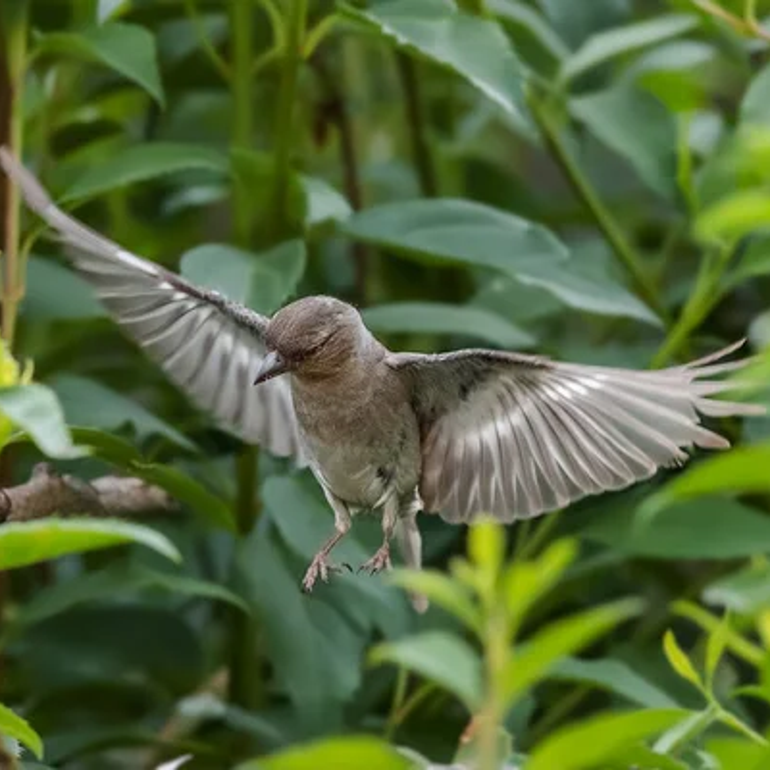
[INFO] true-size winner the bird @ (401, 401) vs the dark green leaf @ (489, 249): The bird.
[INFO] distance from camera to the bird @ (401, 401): 82.3 cm.
